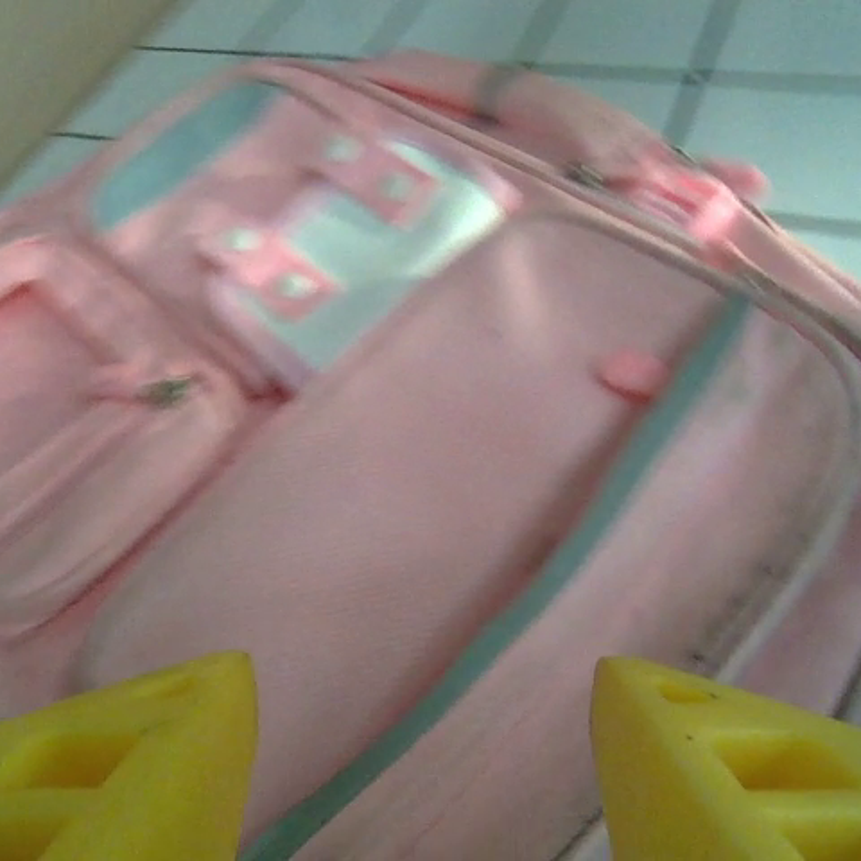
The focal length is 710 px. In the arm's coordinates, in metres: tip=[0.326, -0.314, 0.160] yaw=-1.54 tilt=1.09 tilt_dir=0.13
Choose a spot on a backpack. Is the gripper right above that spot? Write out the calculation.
Backpack: pixel (393, 377)
Spot straight below the gripper: (495, 800)
Error right in the picture: about -0.023 m
Error up in the picture: about 0.123 m
Picture right, in the arm's axes = (cos(yaw), sin(yaw)) = (cos(-1.54), sin(-1.54)) = (0.031, -1.000)
Picture up, in the arm's axes = (-sin(yaw), cos(yaw)) = (1.000, 0.031)
Move = error right * picture right + error up * picture up = -0.023 * (0.031, -1.000) + 0.123 * (1.000, 0.031) = (0.122, 0.027) m
Target = tip + move = (0.326, -0.314) + (0.122, 0.027) = (0.448, -0.287) m
Distance to move = sqrt(0.122^2 + 0.027^2) = 0.125 m
Lined up (within 0.02 m)? 0.125 >= 0.02, so no
